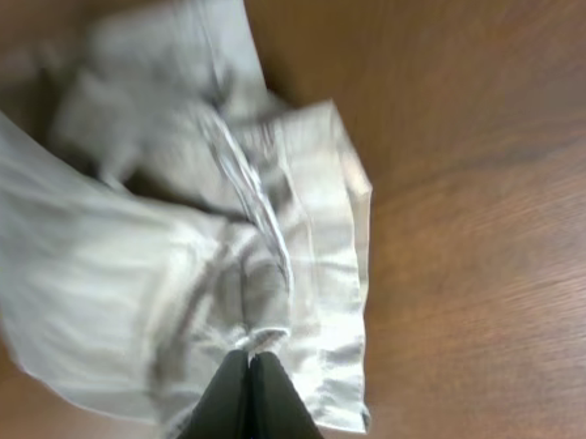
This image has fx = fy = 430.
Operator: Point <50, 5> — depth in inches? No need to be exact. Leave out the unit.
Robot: 13
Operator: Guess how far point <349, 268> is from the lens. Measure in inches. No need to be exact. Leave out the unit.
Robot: 12
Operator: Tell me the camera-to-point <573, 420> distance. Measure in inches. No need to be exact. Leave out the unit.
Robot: 11
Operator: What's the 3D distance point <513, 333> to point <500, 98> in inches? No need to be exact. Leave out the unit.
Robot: 6
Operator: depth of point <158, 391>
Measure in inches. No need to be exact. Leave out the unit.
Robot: 14
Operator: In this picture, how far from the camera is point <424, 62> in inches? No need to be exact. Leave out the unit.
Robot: 10
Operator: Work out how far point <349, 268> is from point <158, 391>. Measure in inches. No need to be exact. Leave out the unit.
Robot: 8
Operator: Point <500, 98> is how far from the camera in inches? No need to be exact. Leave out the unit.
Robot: 10
